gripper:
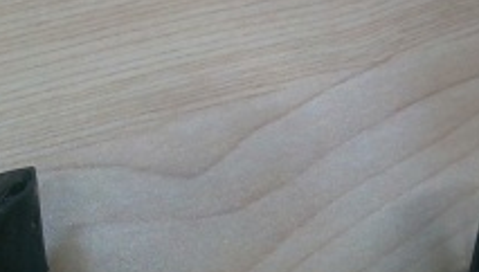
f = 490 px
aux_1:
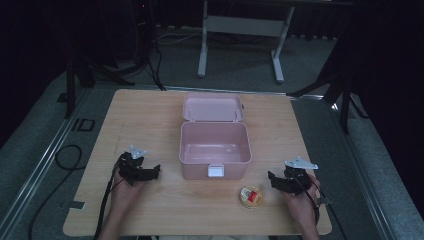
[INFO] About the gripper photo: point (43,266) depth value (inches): 4
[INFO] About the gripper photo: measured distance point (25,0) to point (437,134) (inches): 5
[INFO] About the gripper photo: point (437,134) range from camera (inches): 6
